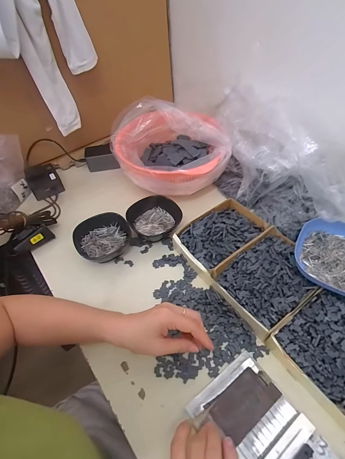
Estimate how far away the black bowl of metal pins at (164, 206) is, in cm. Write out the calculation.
Edge pixels: (136, 233), (171, 199)
Actual span ~ 10.4 cm
Span in the image = sqrt((171 - 136)**2 + (233 - 199)**2) = 49 px
Focal length ~ 260 px
Depth = focal length * actual span / span in the image = 260 * 10.4 / 49 = 55.2 cm
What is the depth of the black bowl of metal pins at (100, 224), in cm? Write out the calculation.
Edge pixels: (72, 236), (131, 236)
Actual span ~ 12.1 cm
Span in the image = 131 - 72 = 59 px
Depth = focal length * actual span / span in the image = 260 * 12.1 / 59 = 53.3 cm
